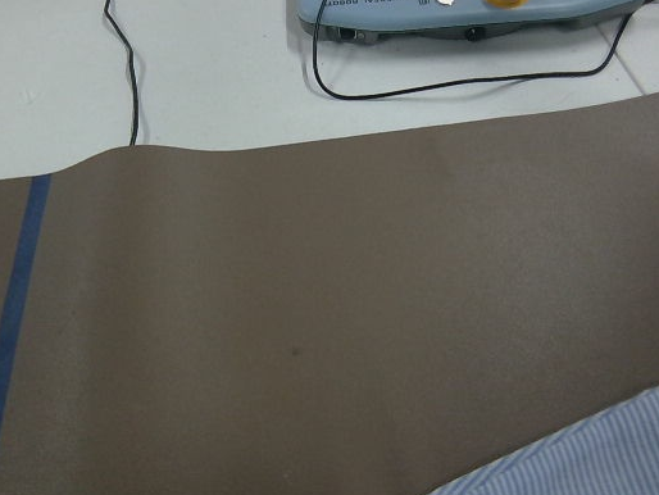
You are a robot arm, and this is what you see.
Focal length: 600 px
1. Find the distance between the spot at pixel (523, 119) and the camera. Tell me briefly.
Roughly 310 millimetres from the viewpoint.
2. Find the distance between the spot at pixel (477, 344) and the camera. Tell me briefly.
Roughly 236 millimetres from the viewpoint.
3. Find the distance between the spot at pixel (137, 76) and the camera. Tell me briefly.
Roughly 517 millimetres from the viewpoint.
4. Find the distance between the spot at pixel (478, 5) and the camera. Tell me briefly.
Roughly 497 millimetres from the viewpoint.
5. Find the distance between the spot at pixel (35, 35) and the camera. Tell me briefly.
Roughly 563 millimetres from the viewpoint.
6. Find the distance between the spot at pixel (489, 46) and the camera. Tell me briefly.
Roughly 520 millimetres from the viewpoint.
